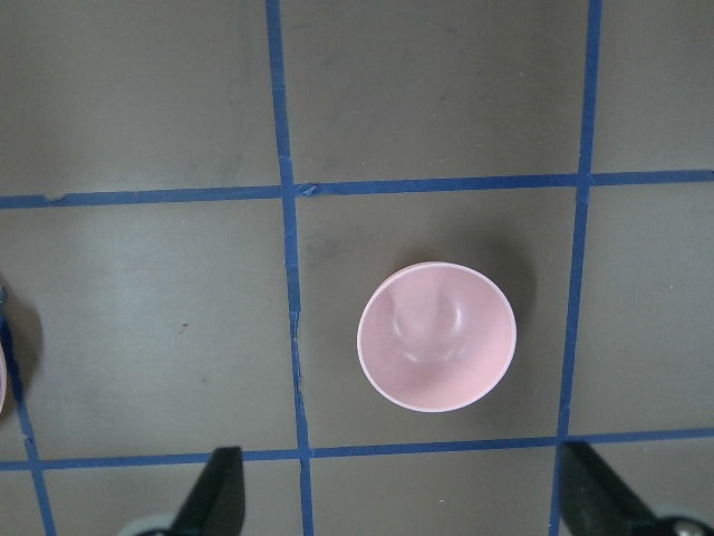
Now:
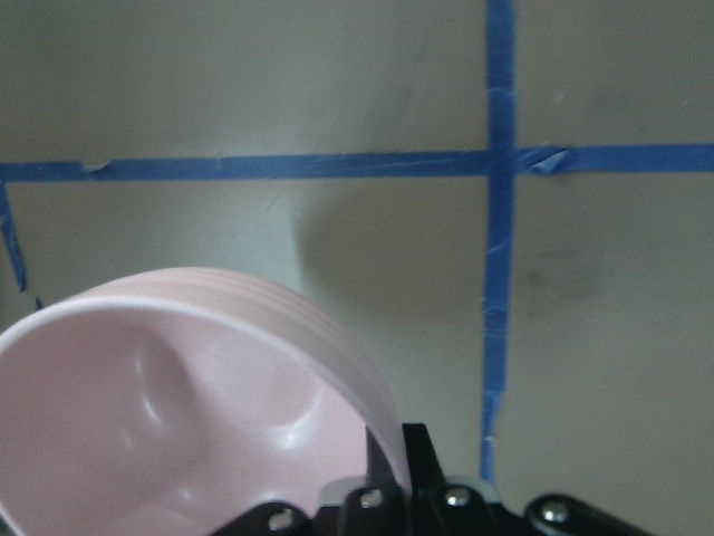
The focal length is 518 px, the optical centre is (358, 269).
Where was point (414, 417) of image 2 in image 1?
[255, 333]
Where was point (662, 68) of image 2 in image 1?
[351, 149]
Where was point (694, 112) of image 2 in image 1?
[367, 168]
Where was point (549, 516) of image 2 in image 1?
on the gripper
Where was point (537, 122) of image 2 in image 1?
[301, 172]
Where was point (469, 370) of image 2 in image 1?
[282, 301]
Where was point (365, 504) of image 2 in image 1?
on the gripper
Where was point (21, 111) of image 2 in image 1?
[3, 164]
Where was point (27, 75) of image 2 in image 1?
[10, 144]
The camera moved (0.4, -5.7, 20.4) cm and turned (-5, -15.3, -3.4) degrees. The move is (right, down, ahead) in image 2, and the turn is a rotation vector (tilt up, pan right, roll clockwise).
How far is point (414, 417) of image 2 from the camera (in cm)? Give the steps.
Same point in image 1: (255, 333)
Lens distortion: small
Without the rotation = (255, 333) rotated by (5, 15.3, 3.4) degrees = (393, 285)
Parallax in y = 285 - 417 = -132 px
Pixels from centre = 285 - 269 = 16 px
Depth = (focal length · move down - pixels from centre · move ahead) / parallax = (518 · (-5.7) - 16 · 20.4) / (-132) = (-2952.6 - 326.4) / (-132) = -3279 / (-132) = 24.8 cm
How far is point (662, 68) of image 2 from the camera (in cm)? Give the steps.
Same point in image 1: (351, 149)
Lens distortion: small
Without the rotation = (351, 149) rotated by (5, 15.3, 3.4) degrees = (503, 99)
Parallax in x = 503 - 662 = -159 px
Pixels from centre = 503 - 358 = 145 px
Depth = (focal length · move right - pixels from centre · move ahead) / parallax = (518 · 0.4 - 145 · 20.4) / (-159) = (207.2 - 2958) / (-159) = -2750.8 / (-159) = 17.3 cm
